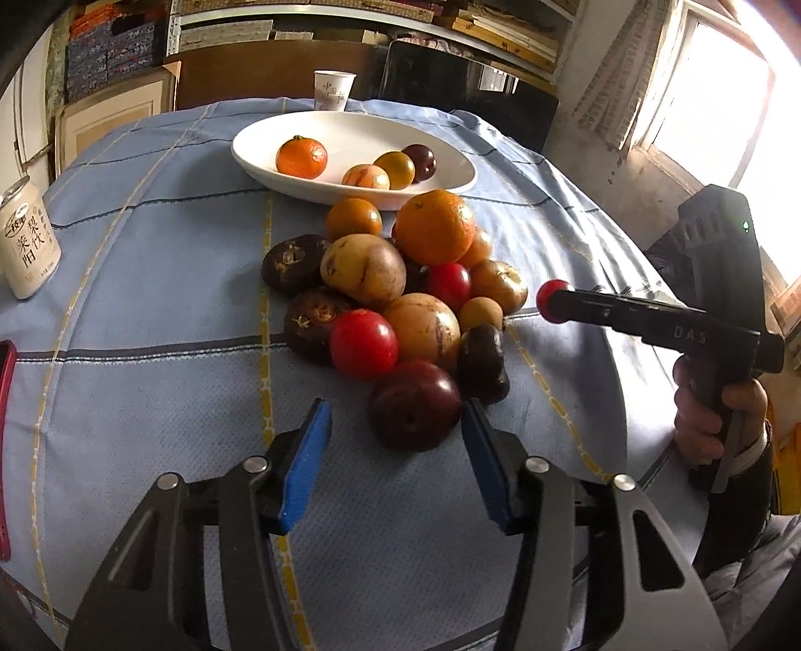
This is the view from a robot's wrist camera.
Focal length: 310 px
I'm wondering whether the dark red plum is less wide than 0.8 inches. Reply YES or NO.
NO
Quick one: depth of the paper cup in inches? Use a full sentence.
Looking through the camera, the paper cup is about 15.6 inches away.
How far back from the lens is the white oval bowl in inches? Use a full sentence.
The distance between the camera and the white oval bowl comes out to 13.9 inches.
